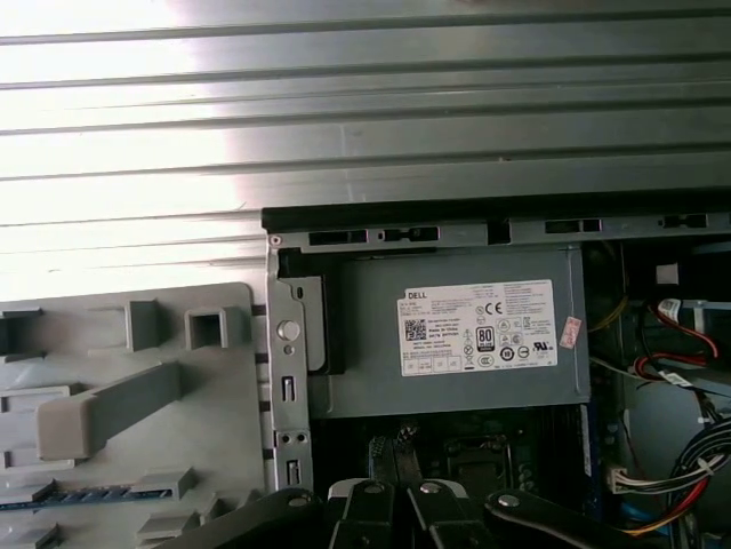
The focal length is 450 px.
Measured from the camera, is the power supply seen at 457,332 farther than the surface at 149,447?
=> No
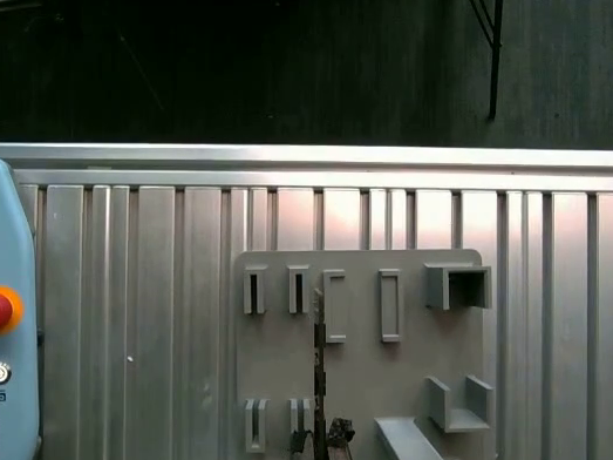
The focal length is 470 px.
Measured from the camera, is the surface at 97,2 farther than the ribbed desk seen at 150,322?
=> Yes
